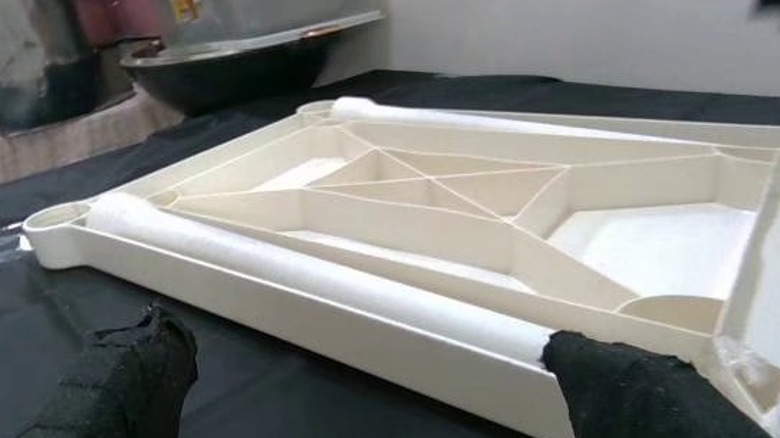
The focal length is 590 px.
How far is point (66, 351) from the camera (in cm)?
34.3
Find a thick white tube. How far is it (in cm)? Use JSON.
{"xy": [121, 214], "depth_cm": 42.1}
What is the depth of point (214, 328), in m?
0.335
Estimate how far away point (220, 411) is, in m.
0.279
